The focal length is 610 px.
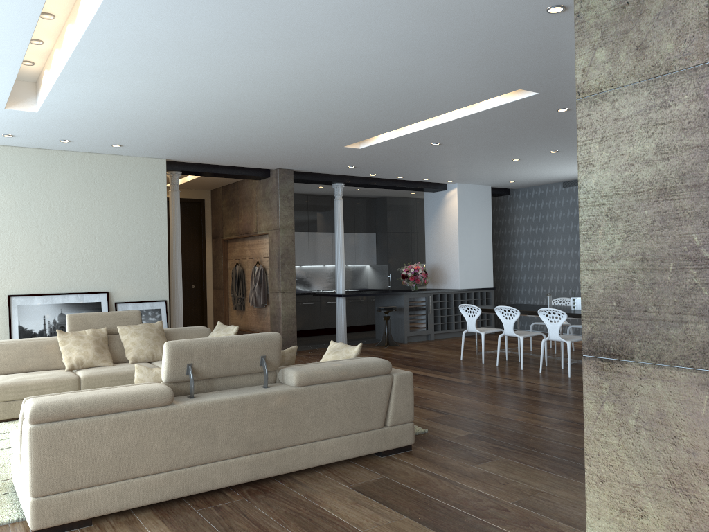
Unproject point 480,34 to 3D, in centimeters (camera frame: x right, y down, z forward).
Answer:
(89, -163, 433)

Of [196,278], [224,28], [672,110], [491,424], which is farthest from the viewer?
[196,278]

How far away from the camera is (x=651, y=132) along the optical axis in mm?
2159

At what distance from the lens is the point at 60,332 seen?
21.2 feet

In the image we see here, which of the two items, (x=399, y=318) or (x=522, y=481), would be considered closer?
(x=522, y=481)

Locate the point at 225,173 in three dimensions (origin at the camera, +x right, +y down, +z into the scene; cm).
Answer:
(-201, -144, 955)

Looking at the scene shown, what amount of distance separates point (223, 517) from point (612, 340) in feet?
7.56

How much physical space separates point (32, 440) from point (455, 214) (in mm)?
9705

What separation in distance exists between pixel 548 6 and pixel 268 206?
6.75 m

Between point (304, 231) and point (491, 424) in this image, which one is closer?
point (491, 424)

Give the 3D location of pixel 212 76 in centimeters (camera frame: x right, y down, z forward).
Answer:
(-118, -158, 513)

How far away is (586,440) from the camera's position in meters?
2.40

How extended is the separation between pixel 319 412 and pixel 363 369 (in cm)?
45

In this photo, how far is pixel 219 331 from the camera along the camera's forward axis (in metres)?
7.10

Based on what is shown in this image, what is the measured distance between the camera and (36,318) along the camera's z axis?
25.3ft

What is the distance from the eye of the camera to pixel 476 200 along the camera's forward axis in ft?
40.1

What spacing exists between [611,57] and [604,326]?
3.30ft

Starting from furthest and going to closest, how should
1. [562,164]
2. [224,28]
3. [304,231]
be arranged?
[304,231]
[562,164]
[224,28]

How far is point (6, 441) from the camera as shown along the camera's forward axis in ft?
16.4

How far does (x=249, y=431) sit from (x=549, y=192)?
32.7 feet

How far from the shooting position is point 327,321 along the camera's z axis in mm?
12858

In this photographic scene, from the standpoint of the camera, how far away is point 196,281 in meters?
12.1

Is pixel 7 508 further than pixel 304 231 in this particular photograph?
No
